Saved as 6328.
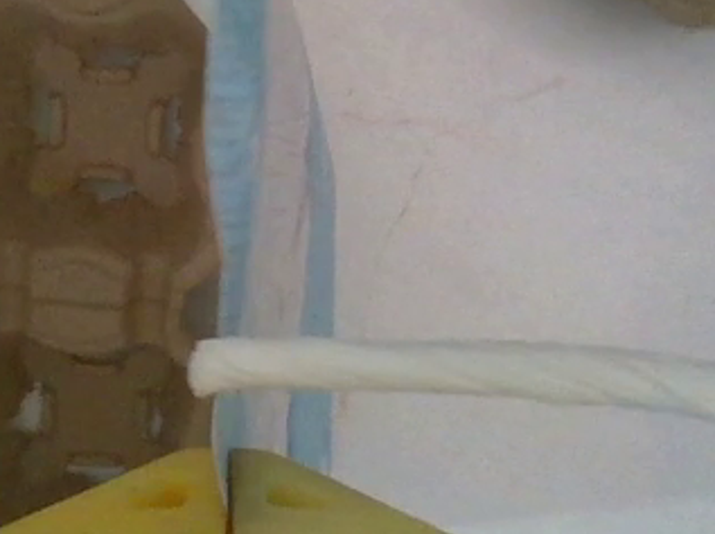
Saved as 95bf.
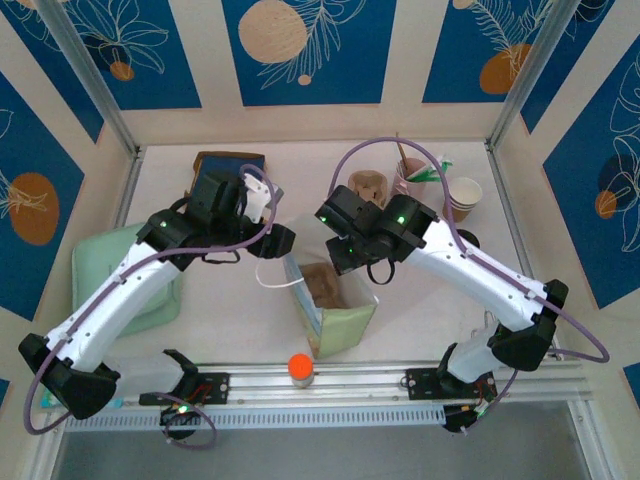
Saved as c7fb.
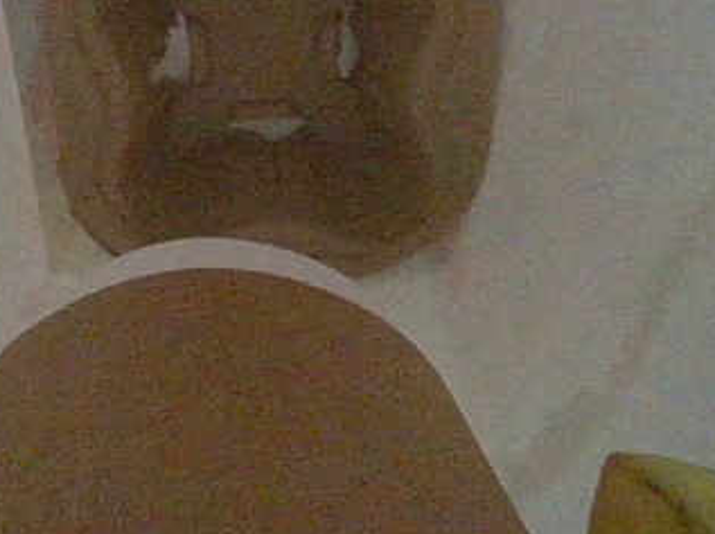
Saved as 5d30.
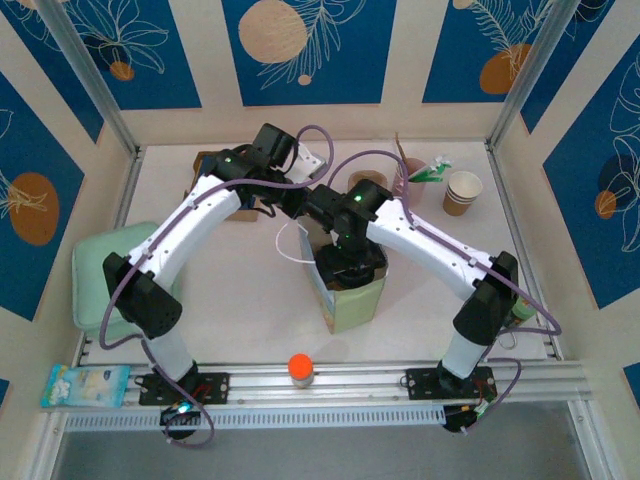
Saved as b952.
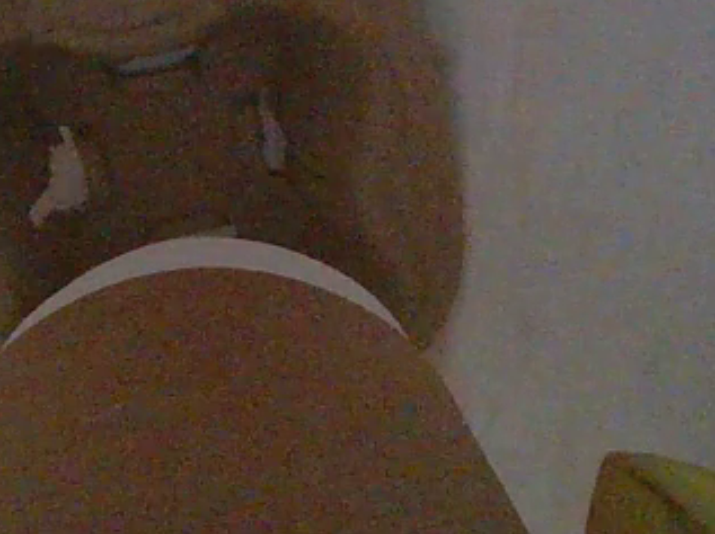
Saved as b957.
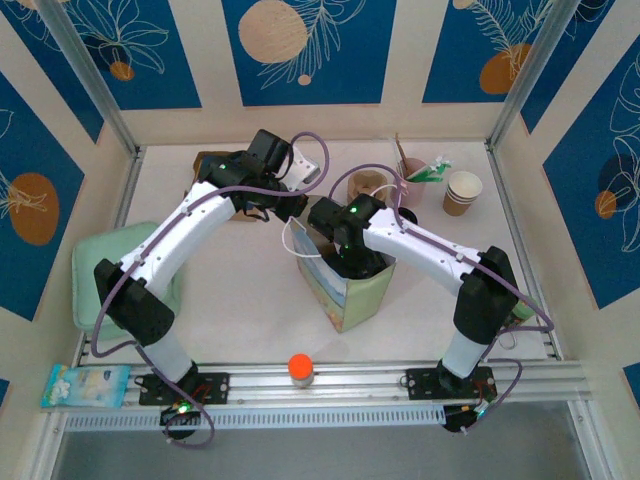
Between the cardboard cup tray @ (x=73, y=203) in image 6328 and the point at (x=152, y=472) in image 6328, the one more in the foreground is the point at (x=152, y=472) in image 6328.
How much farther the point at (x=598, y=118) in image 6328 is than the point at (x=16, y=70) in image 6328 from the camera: 5.8 cm.
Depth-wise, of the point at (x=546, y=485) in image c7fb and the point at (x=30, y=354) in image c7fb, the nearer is the point at (x=30, y=354) in image c7fb.
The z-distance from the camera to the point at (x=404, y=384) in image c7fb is 9.2 cm.
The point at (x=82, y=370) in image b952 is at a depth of 8.3 cm.
